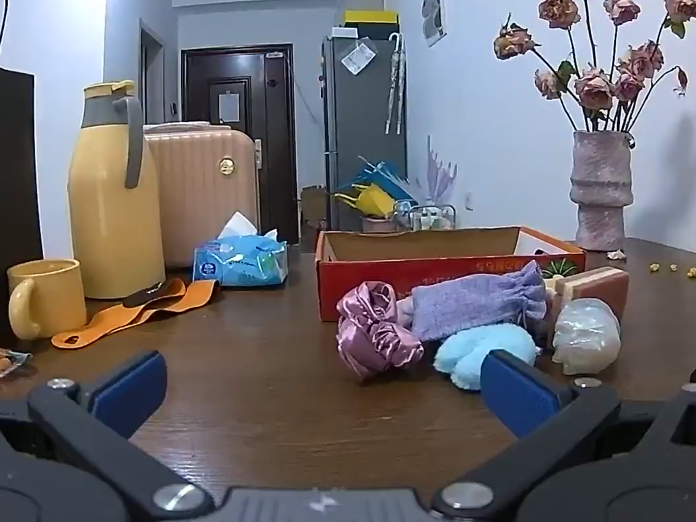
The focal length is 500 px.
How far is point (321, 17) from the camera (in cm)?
495.2
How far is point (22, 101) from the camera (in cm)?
55.5
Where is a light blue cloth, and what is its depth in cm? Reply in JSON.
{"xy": [461, 356], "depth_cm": 38.9}
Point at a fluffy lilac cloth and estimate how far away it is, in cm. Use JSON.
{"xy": [476, 299], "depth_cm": 43.6}
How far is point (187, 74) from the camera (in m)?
4.95
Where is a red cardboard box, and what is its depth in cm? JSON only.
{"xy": [377, 264], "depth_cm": 55.4}
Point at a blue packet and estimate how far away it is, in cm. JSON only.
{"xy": [234, 261], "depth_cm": 71.2}
